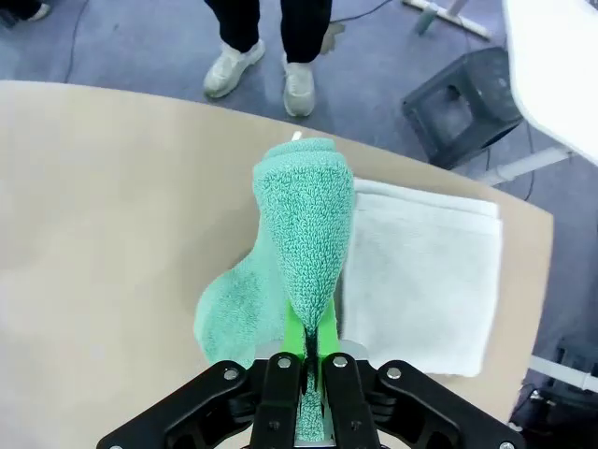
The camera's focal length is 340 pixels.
range to point <199, 167>: 0.316m
camera-to-point <234, 80> distance: 1.185m
relative depth point <554, 301> wrt point <349, 217>: 1.157m
